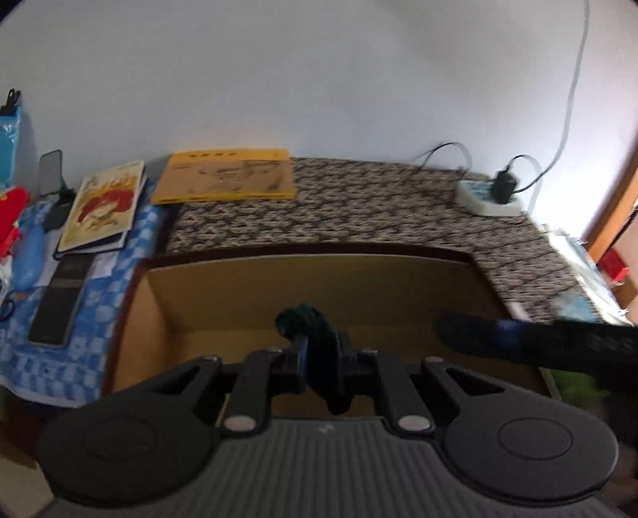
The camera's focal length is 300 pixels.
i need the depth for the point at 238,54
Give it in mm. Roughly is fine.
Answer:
about 442 mm
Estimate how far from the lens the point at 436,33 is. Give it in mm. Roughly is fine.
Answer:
about 459 mm
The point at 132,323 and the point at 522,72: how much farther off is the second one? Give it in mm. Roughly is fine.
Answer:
about 339 mm
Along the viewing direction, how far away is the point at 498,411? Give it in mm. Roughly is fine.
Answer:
about 57 mm
